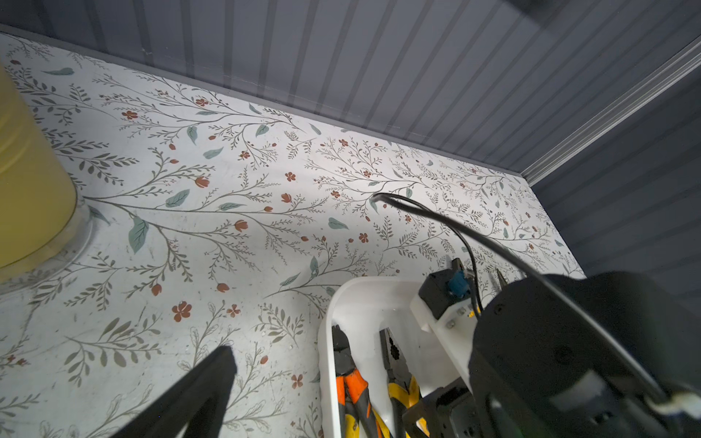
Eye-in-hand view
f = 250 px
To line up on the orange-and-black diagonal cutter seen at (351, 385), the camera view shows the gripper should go down.
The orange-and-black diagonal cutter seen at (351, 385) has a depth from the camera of 23.0 cm.
